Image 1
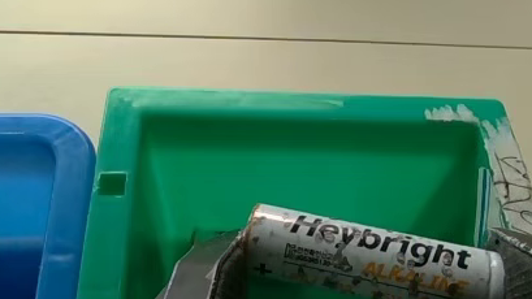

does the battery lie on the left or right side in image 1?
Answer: Right.
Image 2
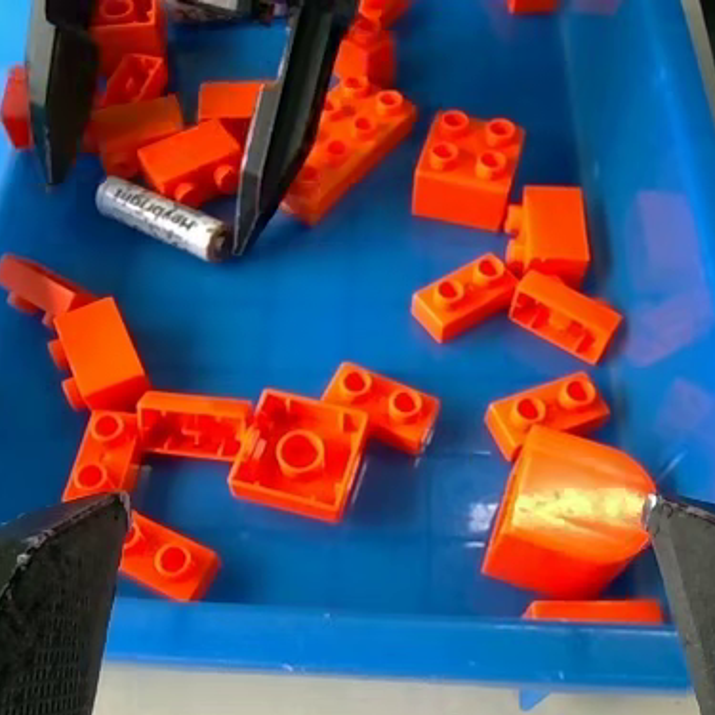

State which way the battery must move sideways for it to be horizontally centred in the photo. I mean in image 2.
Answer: Right.
